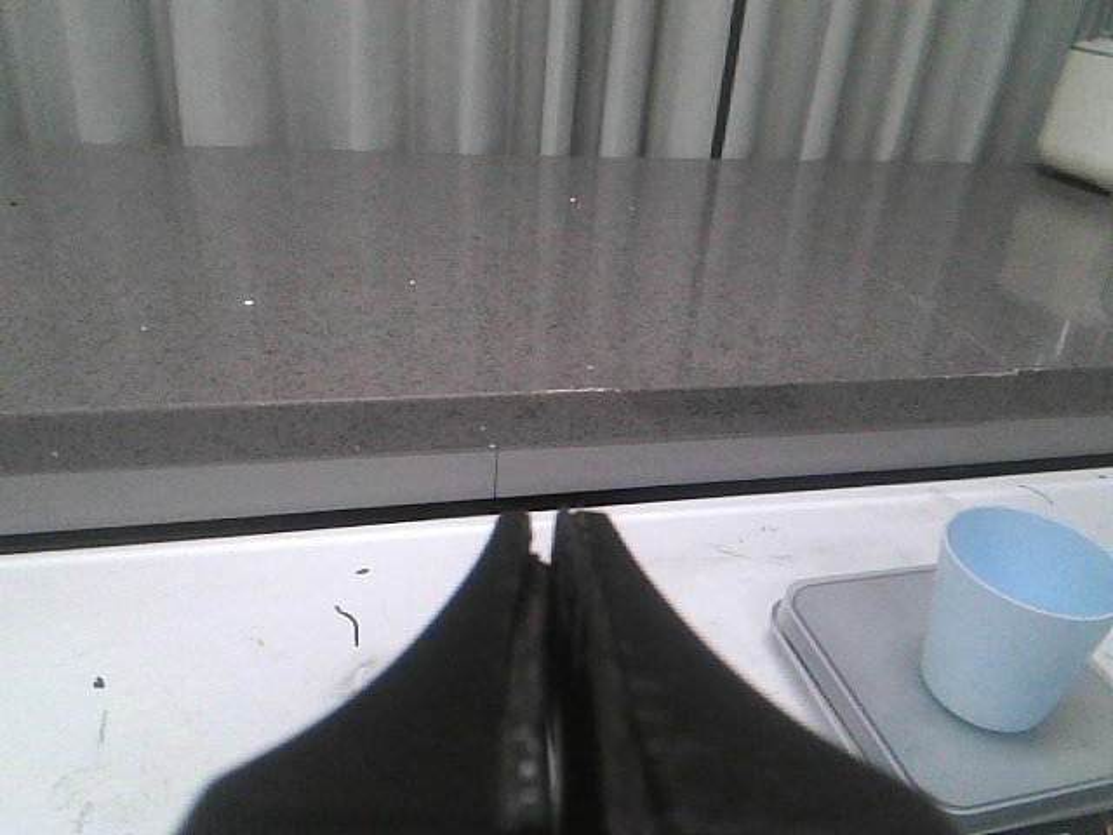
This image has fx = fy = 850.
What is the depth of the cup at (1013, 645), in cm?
39.0
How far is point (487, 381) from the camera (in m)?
0.552
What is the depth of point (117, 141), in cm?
103.9
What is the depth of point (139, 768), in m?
0.398
